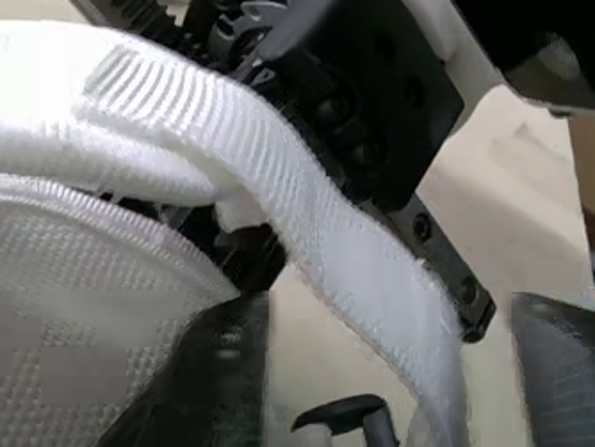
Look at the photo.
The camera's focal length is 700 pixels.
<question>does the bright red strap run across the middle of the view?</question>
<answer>There's a strap there, but it's white.</answer>
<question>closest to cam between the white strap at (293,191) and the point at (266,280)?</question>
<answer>the white strap at (293,191)</answer>
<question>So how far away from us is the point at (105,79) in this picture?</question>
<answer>about 3.2 inches</answer>
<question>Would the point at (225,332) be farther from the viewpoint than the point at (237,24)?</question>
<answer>no</answer>
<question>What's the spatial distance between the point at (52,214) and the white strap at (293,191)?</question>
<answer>about 1.4 inches</answer>
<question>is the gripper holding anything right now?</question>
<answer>It doesn't look like it's gripping anything; the fingers are apart with a strap hanging between them.</answer>
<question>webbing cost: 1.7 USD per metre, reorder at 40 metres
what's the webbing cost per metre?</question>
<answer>1.7 USD per metre</answer>
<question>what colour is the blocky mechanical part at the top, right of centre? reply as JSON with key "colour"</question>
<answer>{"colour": "black"}</answer>
